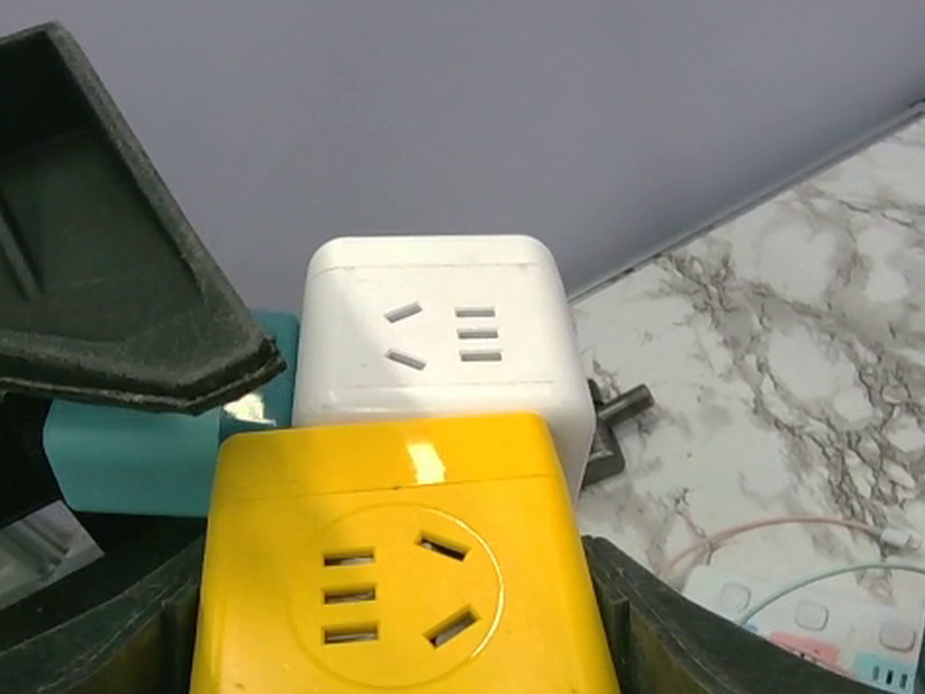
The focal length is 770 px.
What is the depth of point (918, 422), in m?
0.51
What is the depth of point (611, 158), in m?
0.70
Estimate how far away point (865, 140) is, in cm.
73.4
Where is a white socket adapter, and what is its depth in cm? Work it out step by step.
Pixel: (426, 323)
Edge pixels: (304, 303), (581, 373)
Size in pixels = sqrt((581 - 304)^2 + (373 - 303)^2) = 286 px
True size: about 5.7 cm
Depth = focal length * true size / size in pixels = 770 * 5.7 / 286 = 15.3 cm
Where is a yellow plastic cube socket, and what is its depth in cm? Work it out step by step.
Pixel: (405, 658)
Edge pixels: (196, 664), (600, 621)
Size in pixels = sqrt((600 - 196)^2 + (664 - 621)^2) = 406 px
True size: about 5.6 cm
Depth = focal length * true size / size in pixels = 770 * 5.6 / 406 = 10.6 cm
